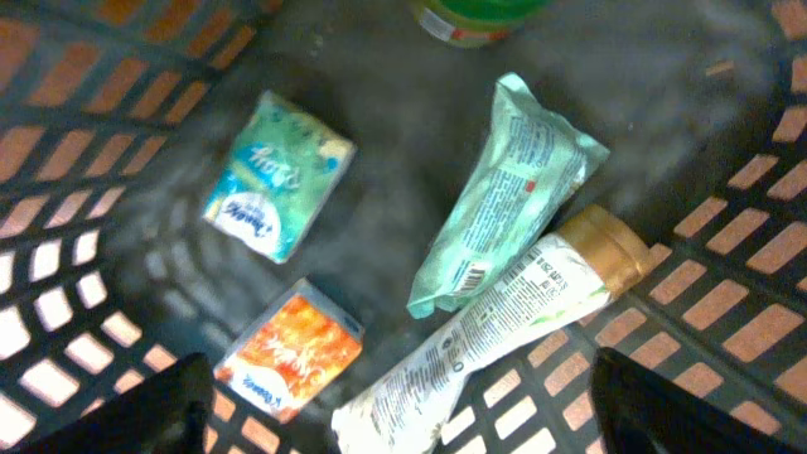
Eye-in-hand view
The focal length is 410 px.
**How wide does the small teal packet at [290, 155] measure (centimeters)?**
It's about 5.2 centimetres across.

